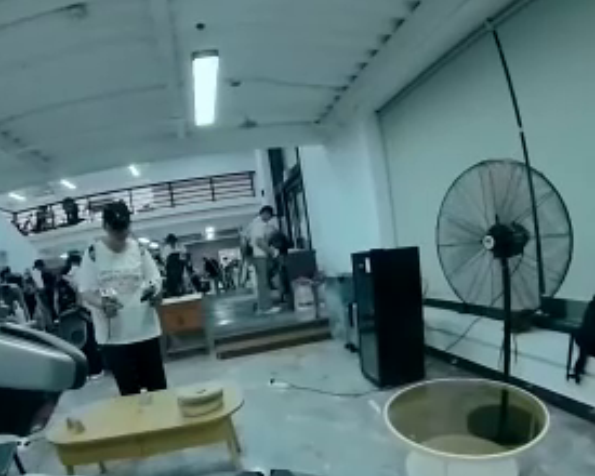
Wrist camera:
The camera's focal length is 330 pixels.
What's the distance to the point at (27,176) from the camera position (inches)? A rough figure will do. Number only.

139

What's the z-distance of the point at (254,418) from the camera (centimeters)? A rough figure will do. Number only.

203

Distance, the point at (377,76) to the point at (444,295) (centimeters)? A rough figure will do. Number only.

221

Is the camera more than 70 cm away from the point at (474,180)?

Yes

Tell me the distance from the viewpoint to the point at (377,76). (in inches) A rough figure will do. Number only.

125

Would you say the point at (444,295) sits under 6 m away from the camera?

Yes

